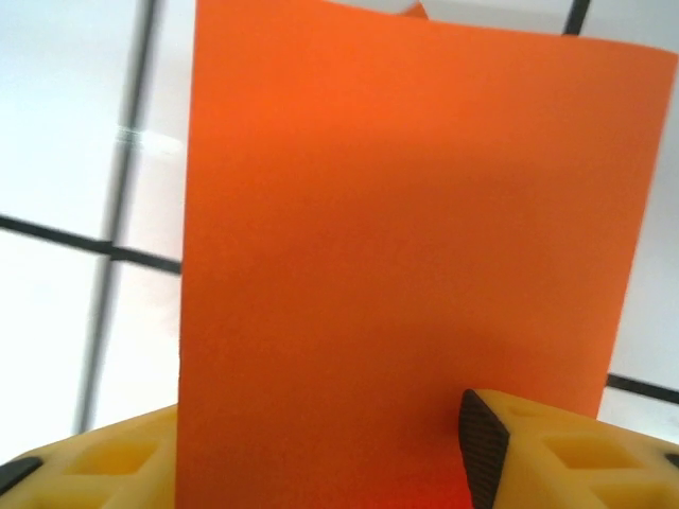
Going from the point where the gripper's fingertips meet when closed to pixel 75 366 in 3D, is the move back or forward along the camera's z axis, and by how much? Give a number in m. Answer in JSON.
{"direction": "forward", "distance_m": 0.027}

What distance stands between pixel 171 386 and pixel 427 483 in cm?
7.4

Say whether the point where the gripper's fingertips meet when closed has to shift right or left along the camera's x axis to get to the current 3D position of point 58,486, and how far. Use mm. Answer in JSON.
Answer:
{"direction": "left", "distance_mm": 41}

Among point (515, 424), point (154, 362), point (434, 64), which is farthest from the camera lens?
point (154, 362)

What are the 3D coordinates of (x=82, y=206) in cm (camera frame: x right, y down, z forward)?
(-6.9, -1.4, 11.1)

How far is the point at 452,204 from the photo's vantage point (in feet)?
0.326

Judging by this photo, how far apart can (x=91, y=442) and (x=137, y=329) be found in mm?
52

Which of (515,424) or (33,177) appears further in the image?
(33,177)

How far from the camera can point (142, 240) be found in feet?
0.368

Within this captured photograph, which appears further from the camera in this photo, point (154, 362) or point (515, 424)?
point (154, 362)

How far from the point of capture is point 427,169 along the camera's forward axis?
0.098m

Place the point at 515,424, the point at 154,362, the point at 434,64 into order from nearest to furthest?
the point at 515,424, the point at 434,64, the point at 154,362

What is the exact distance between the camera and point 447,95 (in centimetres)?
9.6

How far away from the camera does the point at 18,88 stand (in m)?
0.107

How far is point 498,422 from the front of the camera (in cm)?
7.3

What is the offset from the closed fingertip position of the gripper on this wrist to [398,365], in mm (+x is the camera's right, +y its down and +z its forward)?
(12, -8, 9)

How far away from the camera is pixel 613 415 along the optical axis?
11.4 centimetres

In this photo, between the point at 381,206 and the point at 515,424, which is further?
the point at 381,206

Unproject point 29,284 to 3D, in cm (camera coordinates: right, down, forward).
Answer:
(-8.7, 0.7, 11.6)

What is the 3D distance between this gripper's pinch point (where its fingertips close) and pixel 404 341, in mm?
22

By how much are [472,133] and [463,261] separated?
0.030 meters

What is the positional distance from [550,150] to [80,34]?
0.119 m

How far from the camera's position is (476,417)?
0.082 metres

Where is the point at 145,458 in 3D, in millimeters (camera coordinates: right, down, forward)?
(-33, 34, 70)

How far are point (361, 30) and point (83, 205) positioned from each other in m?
0.084

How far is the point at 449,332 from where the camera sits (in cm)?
10.2

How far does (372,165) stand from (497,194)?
30 millimetres
